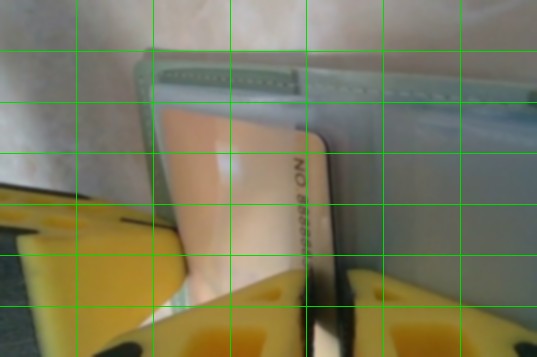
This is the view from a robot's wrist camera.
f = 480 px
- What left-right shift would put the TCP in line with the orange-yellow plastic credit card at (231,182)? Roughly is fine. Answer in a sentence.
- I'd say 0.02 m left.
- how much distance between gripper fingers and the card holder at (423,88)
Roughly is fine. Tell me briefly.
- roughly 0.04 m
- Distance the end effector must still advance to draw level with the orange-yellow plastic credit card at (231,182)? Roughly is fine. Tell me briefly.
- The orange-yellow plastic credit card at (231,182): 0.02 m.
